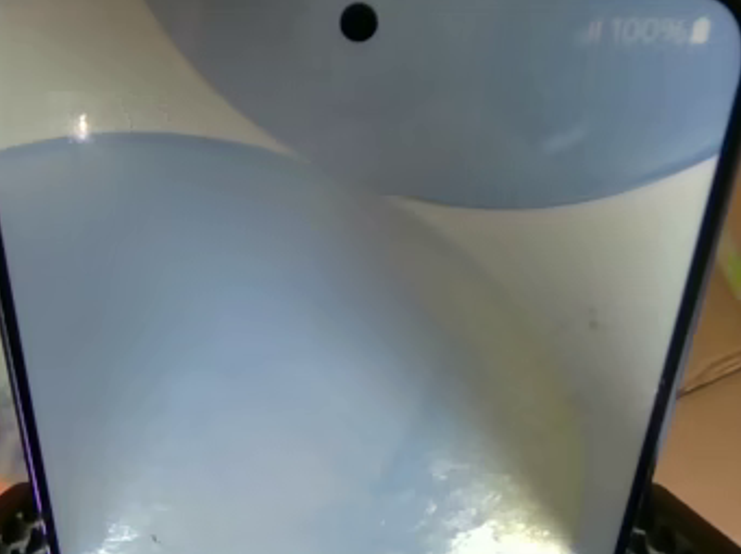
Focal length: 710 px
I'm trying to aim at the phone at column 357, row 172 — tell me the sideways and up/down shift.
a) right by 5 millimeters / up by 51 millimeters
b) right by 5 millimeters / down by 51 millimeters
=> a
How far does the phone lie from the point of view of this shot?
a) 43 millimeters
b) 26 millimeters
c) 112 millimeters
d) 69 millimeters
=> d
